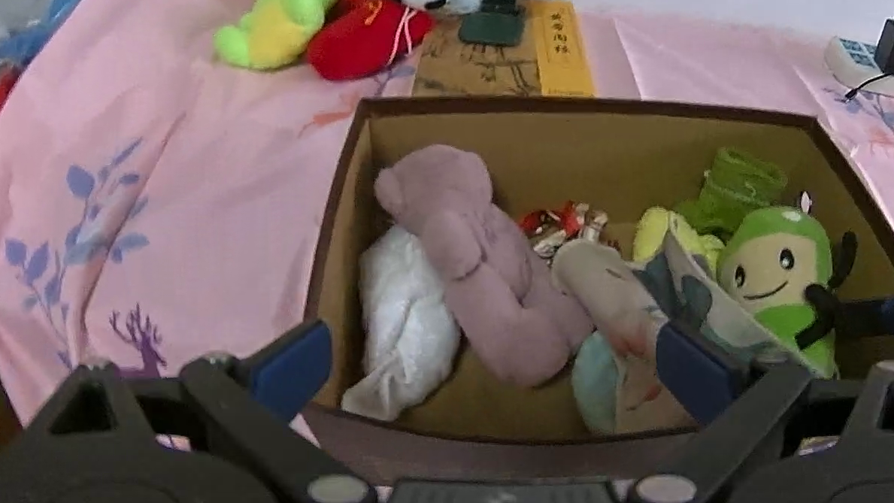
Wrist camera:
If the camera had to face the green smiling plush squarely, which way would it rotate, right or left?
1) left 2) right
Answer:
2
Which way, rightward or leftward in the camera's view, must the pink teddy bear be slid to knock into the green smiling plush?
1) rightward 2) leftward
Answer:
1
